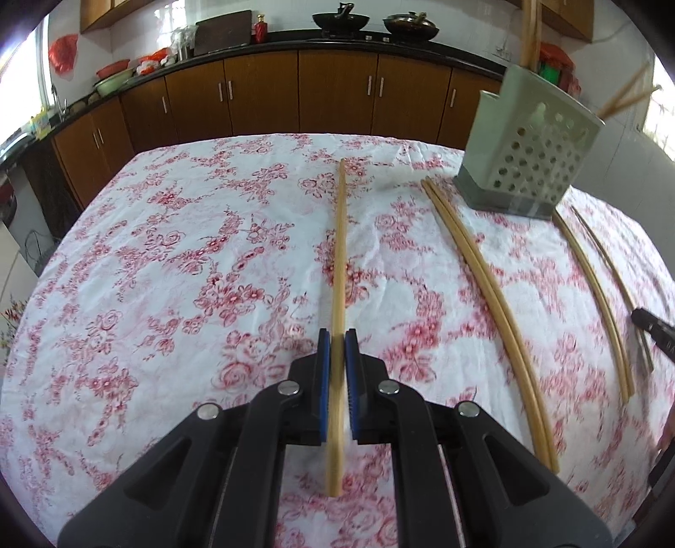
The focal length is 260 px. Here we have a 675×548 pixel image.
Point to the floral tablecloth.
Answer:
(168,252)

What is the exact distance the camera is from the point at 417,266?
0.527 feet

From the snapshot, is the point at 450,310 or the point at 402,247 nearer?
the point at 450,310

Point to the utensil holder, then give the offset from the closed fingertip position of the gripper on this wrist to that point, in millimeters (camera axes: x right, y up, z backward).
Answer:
(531, 160), offset (171, 135, -31)

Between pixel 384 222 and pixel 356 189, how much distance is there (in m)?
0.05

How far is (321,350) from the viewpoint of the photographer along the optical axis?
100mm

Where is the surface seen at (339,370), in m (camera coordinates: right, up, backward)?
(0.002, -0.043, -0.111)

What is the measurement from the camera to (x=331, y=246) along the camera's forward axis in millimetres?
167

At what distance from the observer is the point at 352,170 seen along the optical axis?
0.763 feet

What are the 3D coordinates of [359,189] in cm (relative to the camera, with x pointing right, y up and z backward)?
(2.0, 7.2, -21.1)

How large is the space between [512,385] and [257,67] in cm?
137.7

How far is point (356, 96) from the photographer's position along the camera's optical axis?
1.03m

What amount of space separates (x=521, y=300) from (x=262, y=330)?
0.550ft

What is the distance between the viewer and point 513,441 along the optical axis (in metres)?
0.05

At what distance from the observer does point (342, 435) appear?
0.319 ft

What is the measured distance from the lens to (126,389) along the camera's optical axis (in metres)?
0.10

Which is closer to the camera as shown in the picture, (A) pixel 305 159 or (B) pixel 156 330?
(B) pixel 156 330

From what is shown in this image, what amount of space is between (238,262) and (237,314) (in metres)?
0.04

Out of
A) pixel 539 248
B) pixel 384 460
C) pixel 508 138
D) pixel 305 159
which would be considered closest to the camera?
pixel 384 460
